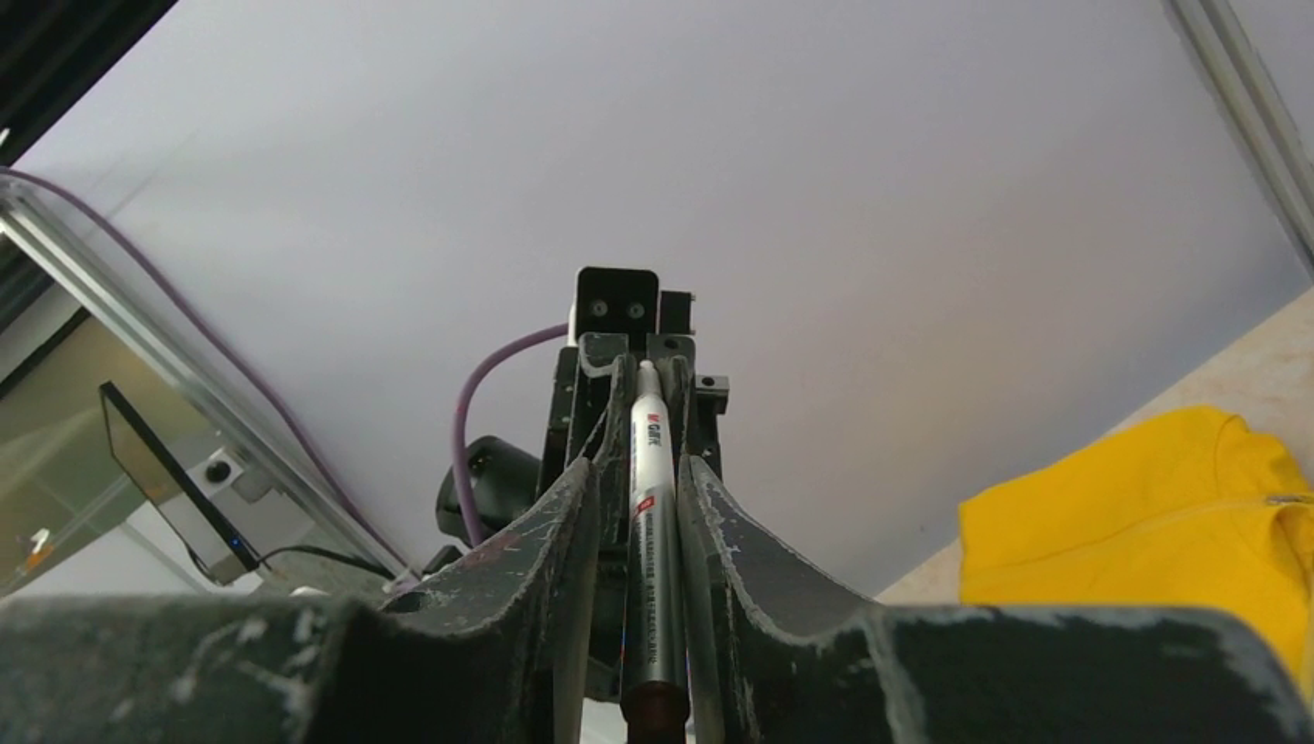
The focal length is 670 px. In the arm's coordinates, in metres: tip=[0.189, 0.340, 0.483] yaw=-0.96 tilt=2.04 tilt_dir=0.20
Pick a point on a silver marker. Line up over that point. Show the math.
Silver marker: pixel (654, 678)
Spot straight below the gripper: (639, 468)
Gap right in the image: about -0.005 m, after correcting for the viewing angle (in raw pixels, the point is right of the landing spot)
Gap up in the image: about -0.055 m
Image right, in the arm's axes = (cos(yaw), sin(yaw)) = (cos(-0.96), sin(-0.96)) = (0.574, -0.819)
Image up, in the arm's axes = (-sin(yaw), cos(yaw)) = (0.819, 0.574)
Move = gap right * image right + gap up * image up = -0.005 * (0.574, -0.819) + (-0.055) * (0.819, 0.574) = (-0.048, -0.027) m
Target = tip + move = (0.189, 0.340) + (-0.048, -0.027) = (0.141, 0.313) m
Distance to move = sqrt((-0.048)^2 + (-0.027)^2) = 0.055 m
Lined up to begin with (within 0.02 m)? 0.055 >= 0.02, so no
